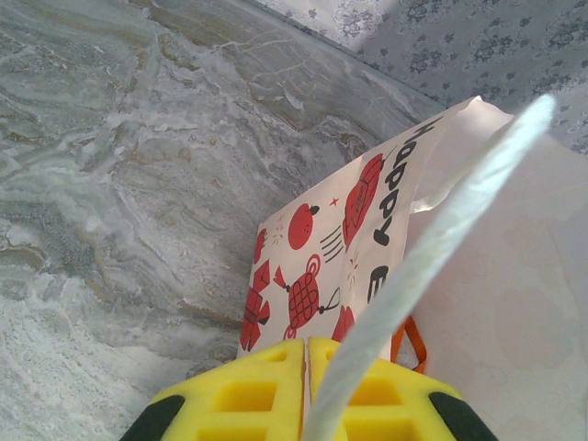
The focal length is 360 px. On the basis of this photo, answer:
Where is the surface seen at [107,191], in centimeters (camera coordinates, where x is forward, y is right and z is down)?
(33.0, -17.6, -2.7)

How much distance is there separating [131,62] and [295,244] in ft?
0.90

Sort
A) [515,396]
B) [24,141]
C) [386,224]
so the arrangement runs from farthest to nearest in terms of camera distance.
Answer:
[24,141] > [515,396] > [386,224]

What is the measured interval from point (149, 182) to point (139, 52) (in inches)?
5.81

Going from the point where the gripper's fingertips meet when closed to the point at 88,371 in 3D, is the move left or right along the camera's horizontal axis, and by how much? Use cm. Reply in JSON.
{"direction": "left", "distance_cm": 17.0}

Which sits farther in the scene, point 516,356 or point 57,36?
point 57,36

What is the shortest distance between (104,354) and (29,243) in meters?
0.11

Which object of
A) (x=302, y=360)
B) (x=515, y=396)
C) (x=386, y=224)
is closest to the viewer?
(x=302, y=360)

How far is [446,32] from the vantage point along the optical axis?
1.545 ft

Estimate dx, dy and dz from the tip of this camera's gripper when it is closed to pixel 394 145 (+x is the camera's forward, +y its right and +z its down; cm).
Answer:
(10.0, 5.0, -7.5)

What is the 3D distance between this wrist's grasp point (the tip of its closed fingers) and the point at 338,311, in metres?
0.10

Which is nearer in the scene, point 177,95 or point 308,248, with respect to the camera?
point 308,248

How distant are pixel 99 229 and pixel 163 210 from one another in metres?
0.06

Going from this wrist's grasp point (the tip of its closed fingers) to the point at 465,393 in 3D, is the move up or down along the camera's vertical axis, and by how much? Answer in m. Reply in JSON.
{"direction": "down", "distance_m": 0.094}

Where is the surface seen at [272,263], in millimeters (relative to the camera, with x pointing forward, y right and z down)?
(302, -22, 35)

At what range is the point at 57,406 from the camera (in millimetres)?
273

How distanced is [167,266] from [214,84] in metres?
0.21

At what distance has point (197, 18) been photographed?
0.42 m

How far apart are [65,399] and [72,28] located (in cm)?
34.5

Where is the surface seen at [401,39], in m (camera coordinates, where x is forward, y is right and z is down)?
(0.492, 0.141, -0.250)

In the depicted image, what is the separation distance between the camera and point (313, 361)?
7.5cm

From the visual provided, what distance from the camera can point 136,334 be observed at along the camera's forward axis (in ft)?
1.01

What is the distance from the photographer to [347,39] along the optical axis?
50.8 cm

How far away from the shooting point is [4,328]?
27.3 cm

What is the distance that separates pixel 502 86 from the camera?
53.5 centimetres

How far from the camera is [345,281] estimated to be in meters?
0.19

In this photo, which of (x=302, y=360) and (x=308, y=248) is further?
(x=308, y=248)
